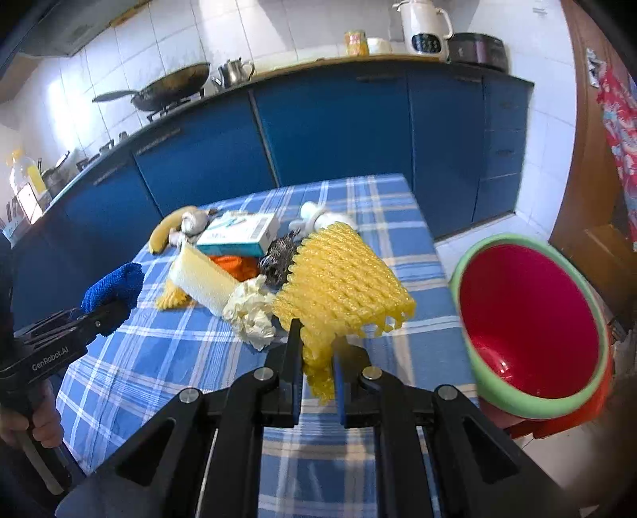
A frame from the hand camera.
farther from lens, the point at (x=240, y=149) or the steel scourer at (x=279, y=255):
the point at (x=240, y=149)
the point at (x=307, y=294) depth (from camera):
5 inches
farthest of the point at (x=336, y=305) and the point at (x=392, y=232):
the point at (x=392, y=232)
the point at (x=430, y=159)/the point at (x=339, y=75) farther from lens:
the point at (x=430, y=159)
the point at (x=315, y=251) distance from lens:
6 inches
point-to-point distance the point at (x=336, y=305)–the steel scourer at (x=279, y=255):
6 inches
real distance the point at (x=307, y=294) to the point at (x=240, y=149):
24 inches
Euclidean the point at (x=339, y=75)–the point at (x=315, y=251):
25 inches
